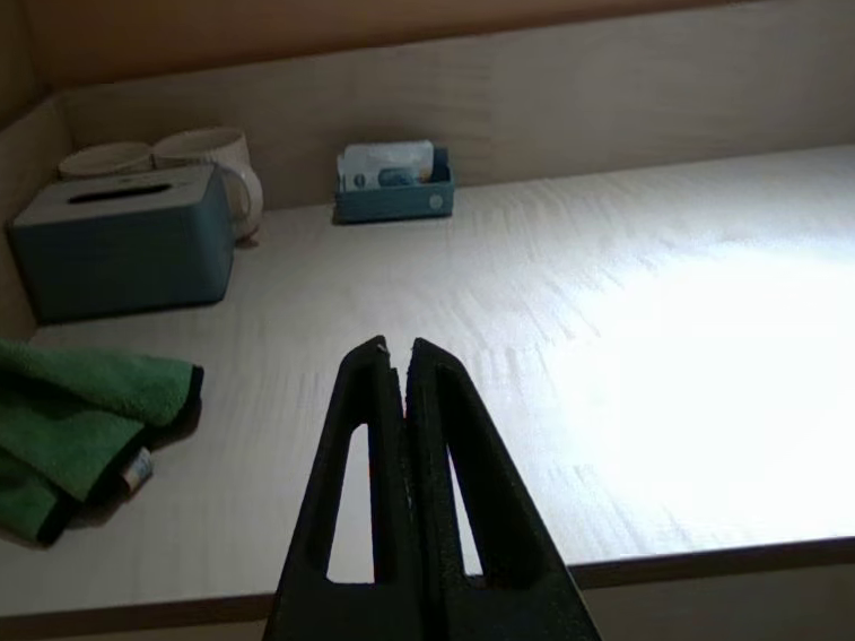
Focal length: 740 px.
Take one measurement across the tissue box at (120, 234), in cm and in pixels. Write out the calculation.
True size ≈ 12.1 cm
Edge pixels: (113, 175), (131, 311)
Size in the image = √((131 - 113)² + (311 - 175)²) = 137 px
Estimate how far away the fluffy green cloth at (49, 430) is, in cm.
41.1
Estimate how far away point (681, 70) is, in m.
0.717
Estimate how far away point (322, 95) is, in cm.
72.3
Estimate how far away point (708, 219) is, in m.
0.648
